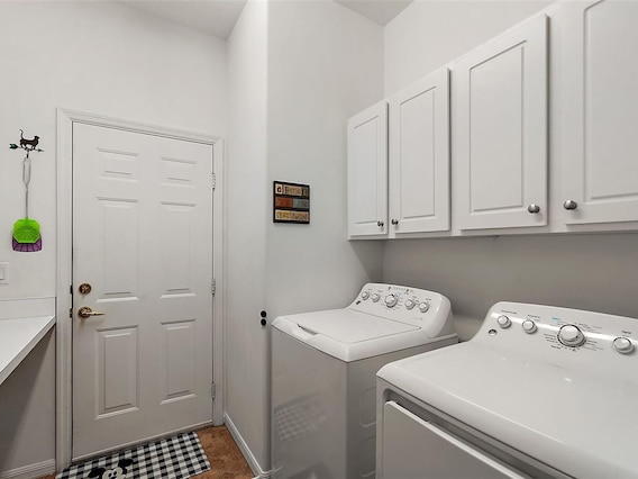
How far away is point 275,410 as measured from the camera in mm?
1667

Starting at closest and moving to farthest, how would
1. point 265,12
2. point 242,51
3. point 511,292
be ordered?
point 511,292
point 265,12
point 242,51

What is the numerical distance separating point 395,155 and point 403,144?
70mm

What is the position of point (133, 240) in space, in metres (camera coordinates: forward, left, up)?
(2.11, 1.20, 0.00)

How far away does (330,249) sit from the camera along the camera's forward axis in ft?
6.47

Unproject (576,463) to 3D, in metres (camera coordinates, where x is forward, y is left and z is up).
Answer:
(0.61, -0.49, -0.42)

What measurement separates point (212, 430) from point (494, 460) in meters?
2.11

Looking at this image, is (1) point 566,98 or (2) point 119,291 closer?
(1) point 566,98

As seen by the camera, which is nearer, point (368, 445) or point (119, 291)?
point (368, 445)

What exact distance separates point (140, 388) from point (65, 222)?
44.8 inches

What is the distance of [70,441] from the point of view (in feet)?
6.35

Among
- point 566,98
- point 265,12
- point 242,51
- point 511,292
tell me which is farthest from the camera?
point 242,51

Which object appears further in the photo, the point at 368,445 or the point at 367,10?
the point at 367,10

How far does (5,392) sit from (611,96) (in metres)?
2.98

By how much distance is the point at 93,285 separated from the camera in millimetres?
2012

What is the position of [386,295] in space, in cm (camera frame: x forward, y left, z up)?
(177, -37, -31)

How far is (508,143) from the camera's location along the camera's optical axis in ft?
3.85

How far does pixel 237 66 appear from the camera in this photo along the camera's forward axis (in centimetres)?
222

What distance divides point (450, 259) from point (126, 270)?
6.51 ft

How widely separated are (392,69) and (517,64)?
1175 millimetres

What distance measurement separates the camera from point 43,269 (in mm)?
1878

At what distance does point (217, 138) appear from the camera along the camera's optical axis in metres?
2.36

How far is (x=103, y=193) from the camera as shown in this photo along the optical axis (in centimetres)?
203
